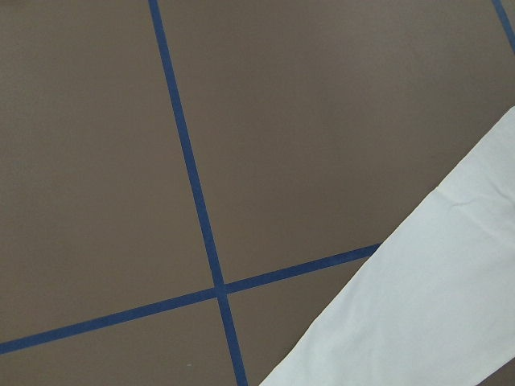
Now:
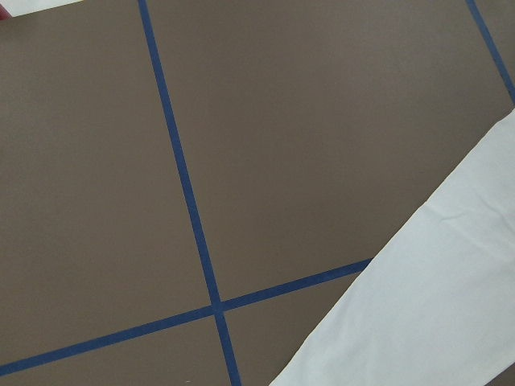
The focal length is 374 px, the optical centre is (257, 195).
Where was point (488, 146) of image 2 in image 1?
[502, 132]
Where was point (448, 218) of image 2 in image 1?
[459, 204]
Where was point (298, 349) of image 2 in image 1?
[304, 334]
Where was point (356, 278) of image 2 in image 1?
[363, 264]
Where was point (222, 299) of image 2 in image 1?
[226, 281]
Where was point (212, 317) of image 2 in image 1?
[215, 299]
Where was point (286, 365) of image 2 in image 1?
[290, 350]
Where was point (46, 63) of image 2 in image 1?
[44, 30]
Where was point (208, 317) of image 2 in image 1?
[211, 299]
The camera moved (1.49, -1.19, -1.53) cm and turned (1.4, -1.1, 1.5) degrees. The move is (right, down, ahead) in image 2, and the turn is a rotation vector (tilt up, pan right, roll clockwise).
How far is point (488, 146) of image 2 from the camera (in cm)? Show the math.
In image 1: (502, 132)
Lens distortion: small
With the camera's turn undone = (502, 132) rotated by (-1.4, 1.1, -1.5) degrees = (510, 134)
Parallax in x = 510 - 488 = 22 px
Pixels from centre = 510 - 257 = 253 px
Depth = (focal length × move right - pixels from centre × move ahead) / parallax = (374 × 1.49 - 253 × (-1.53)) / 22 = (557.26 - (-387.09)) / 22 = 944.35 / 22 = 42.9 cm
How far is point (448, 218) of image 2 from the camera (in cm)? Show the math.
In image 1: (459, 204)
Lens distortion: small
With the camera's turn undone = (459, 204) rotated by (-1.4, 1.1, -1.5) degrees = (469, 208)
Parallax in x = 469 - 448 = 21 px
Pixels from centre = 469 - 257 = 212 px
Depth = (focal length × move right - pixels from centre × move ahead) / parallax = (374 × 1.49 - 212 × (-1.53)) / 21 = (557.26 - (-324.36)) / 21 = 881.62 / 21 = 42.0 cm
